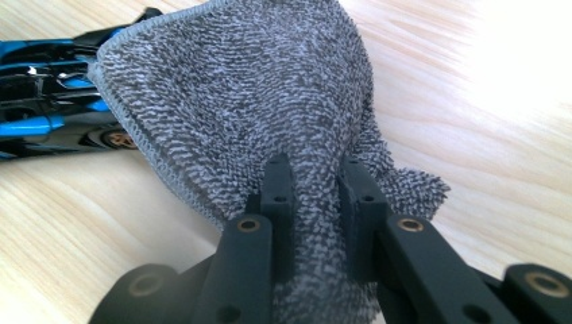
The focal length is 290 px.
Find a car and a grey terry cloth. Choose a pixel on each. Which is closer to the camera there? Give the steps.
Car: pixel (58, 120), depth: about 13.9 cm
Grey terry cloth: pixel (232, 80), depth: about 10.6 cm
Comparison: 10.6 < 13.9
Answer: grey terry cloth
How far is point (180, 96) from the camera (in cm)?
9.5
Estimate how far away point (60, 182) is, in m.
0.154
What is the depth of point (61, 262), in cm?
13.8
